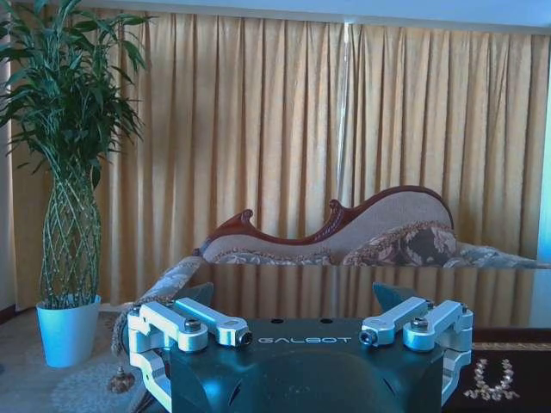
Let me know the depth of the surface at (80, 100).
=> 185.8 cm or so.
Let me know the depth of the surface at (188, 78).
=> 261.2 cm or so.
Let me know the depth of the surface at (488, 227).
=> 285.9 cm or so.
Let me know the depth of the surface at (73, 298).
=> 201.5 cm or so.
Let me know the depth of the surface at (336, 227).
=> 221.5 cm or so.
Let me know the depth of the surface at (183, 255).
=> 271.2 cm or so.
